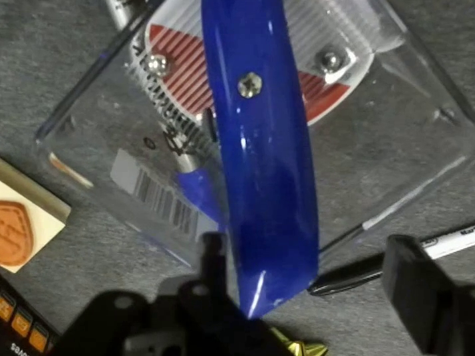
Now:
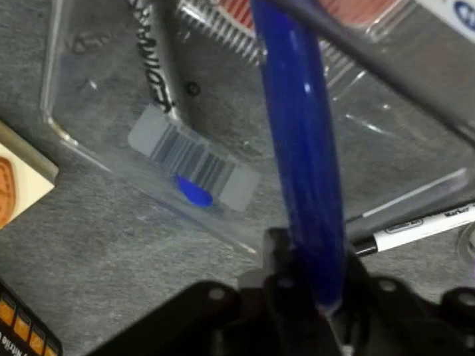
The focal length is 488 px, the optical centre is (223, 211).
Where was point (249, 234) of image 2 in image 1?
hidden
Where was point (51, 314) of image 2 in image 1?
hidden
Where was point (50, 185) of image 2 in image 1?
[62, 224]
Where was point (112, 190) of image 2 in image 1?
[122, 225]
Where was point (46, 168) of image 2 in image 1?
[59, 208]
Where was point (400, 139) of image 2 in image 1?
[398, 160]
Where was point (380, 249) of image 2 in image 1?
hidden
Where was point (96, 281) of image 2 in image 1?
hidden
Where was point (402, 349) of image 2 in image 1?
on the gripper
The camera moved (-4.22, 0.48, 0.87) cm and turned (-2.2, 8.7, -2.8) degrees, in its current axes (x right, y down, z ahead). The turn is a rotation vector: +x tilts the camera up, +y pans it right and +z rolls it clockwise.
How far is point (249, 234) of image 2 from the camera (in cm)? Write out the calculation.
Match in image 1: hidden, so can't triangulate
Depth by eye ≈ 30.4 cm
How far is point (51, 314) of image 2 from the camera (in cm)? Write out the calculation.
Match in image 1: hidden, so can't triangulate
Depth by eye ≈ 32.5 cm
